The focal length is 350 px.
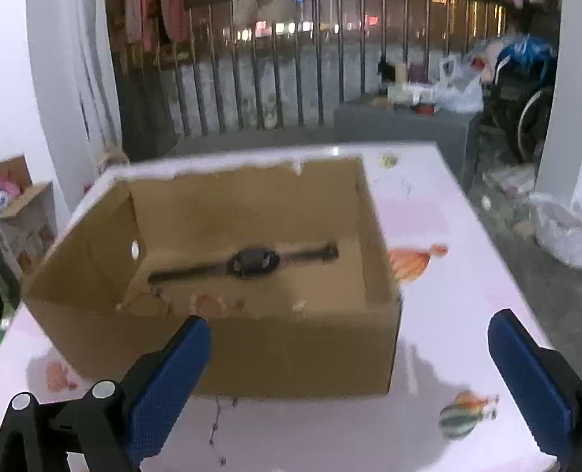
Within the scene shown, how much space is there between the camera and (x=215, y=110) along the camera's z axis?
7.734 feet

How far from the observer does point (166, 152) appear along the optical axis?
2.252 metres

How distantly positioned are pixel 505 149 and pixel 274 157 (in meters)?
1.483

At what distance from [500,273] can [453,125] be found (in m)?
0.882

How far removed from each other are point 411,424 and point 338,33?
91.19 inches

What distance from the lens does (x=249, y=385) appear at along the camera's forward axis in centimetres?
23.7

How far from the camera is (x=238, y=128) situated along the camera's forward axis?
7.942 ft

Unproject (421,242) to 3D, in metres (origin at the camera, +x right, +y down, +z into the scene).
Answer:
(0.158, 0.008, 0.397)

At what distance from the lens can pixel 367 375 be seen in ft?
0.730

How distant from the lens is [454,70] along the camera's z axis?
1114 mm

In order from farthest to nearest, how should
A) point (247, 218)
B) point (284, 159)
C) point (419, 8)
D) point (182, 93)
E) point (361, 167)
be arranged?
1. point (182, 93)
2. point (419, 8)
3. point (284, 159)
4. point (247, 218)
5. point (361, 167)

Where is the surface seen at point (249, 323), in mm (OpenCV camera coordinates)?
(-25, 50, 192)

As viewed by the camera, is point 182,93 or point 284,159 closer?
point 284,159

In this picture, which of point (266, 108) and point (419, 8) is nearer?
point (419, 8)

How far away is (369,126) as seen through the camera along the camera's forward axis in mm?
1249

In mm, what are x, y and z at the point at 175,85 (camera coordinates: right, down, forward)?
(-881, -1078, 2255)

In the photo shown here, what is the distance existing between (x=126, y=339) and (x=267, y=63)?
7.529 ft

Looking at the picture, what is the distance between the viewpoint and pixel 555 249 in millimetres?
932

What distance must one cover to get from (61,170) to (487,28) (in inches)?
102.85

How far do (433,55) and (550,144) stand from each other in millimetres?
1244

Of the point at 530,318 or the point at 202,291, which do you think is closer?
the point at 530,318

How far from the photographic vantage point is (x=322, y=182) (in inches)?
14.79

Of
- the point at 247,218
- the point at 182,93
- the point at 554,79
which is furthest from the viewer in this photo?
the point at 182,93
